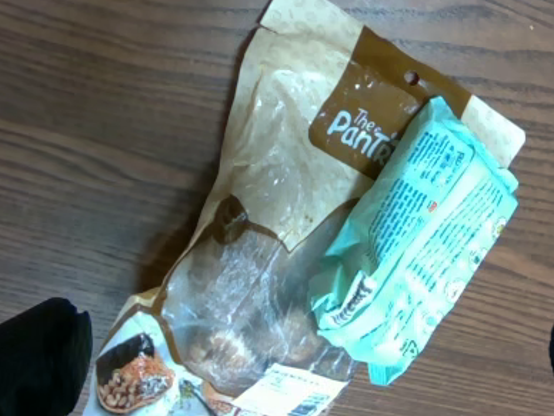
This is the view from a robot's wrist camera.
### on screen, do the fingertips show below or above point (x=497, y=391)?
above

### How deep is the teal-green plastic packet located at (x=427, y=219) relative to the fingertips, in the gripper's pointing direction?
110mm

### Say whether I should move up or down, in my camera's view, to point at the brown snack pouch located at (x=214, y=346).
down

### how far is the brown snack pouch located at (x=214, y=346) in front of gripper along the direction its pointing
91mm

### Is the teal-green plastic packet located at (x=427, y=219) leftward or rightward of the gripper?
right

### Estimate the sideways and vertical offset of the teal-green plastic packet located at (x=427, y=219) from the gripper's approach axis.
right by 57mm, down by 45mm

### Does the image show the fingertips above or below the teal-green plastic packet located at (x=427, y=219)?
below

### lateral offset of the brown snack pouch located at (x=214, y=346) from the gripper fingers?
left by 43mm

